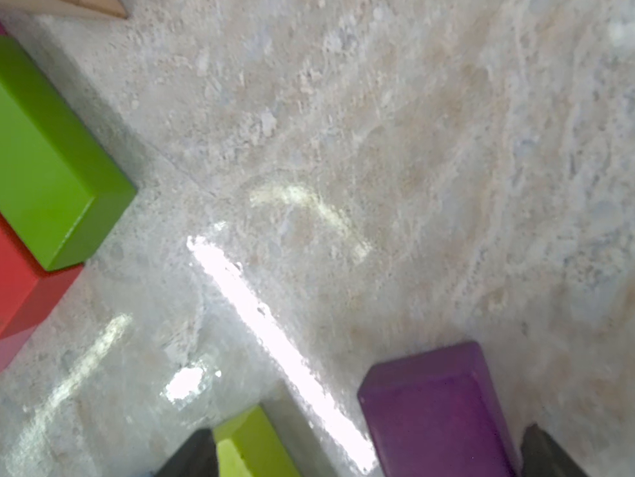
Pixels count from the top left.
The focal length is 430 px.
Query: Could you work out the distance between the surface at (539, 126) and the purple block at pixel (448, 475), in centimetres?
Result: 7.4
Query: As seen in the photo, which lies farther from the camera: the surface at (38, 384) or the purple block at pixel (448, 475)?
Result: surface at (38, 384)
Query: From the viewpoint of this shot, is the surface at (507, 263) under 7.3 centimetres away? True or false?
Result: False
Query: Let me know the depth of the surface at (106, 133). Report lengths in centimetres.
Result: 13.5
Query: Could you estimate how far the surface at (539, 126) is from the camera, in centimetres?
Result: 8.8
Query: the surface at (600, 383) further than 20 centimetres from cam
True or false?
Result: False
